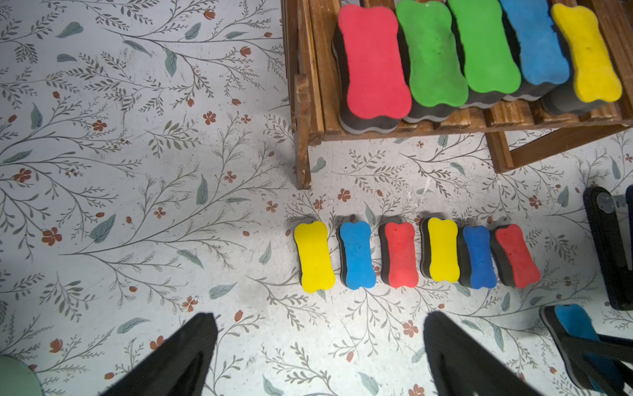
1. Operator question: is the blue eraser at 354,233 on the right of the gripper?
Yes.
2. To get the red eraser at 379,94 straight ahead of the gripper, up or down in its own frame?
up
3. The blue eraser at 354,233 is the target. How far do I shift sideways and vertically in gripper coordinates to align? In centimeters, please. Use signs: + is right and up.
(4.6, -6.5)
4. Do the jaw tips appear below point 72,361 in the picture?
No.
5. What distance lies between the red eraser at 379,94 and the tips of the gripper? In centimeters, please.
11.2
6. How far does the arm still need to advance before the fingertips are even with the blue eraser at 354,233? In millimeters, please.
153
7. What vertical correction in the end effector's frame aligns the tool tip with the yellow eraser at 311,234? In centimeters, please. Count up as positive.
-6.1
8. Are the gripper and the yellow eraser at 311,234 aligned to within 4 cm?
No.
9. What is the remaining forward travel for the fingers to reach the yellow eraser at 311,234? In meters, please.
0.146
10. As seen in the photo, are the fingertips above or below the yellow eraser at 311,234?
Below.
